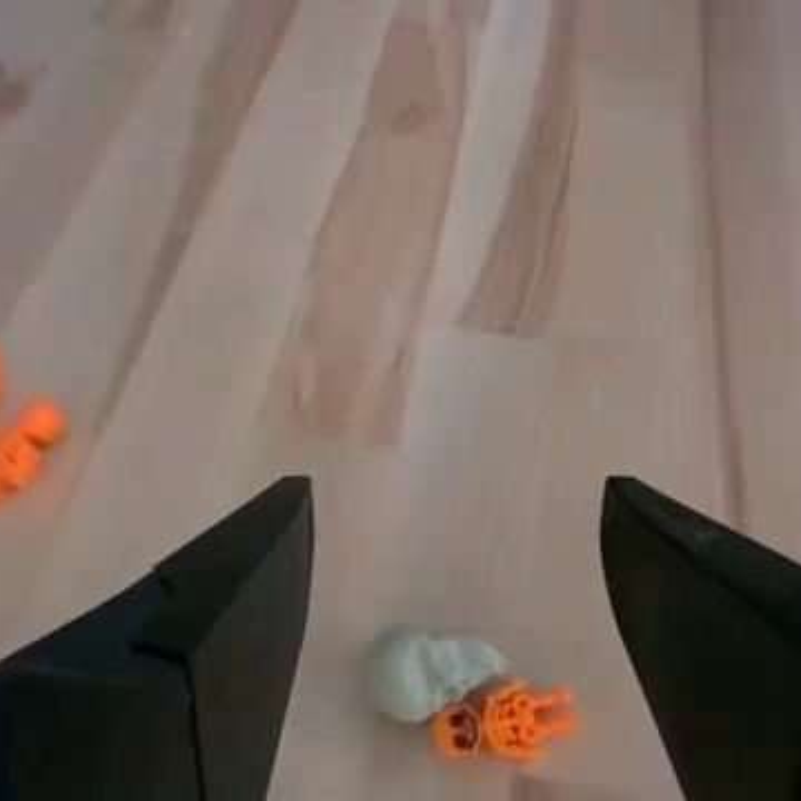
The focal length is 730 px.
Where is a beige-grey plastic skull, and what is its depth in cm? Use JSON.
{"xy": [426, 670], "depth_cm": 17.0}
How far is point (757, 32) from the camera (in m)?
0.333
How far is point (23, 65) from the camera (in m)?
0.306
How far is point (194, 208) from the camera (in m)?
0.266
